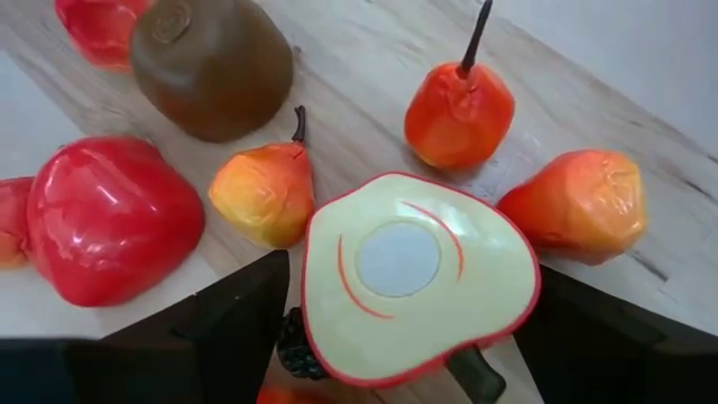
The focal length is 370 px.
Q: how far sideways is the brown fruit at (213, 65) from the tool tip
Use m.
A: left: 0.055 m
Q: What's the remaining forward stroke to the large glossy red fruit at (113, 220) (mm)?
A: 9 mm
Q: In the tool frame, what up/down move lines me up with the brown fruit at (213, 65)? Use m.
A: up: 0.056 m
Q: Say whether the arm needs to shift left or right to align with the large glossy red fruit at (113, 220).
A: left
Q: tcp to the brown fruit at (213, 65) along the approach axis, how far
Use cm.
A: 2.1 cm
